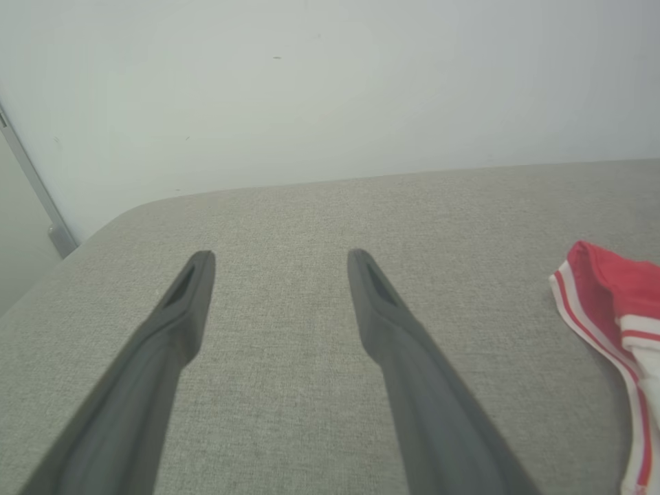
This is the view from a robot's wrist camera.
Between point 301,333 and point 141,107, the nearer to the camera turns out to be point 301,333.
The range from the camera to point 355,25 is 0.540 m.
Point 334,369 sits 0.223 m from the camera.
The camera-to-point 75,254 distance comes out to 0.411 m.
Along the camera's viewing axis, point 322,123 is 0.629 m out.
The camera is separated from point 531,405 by 0.197 m.
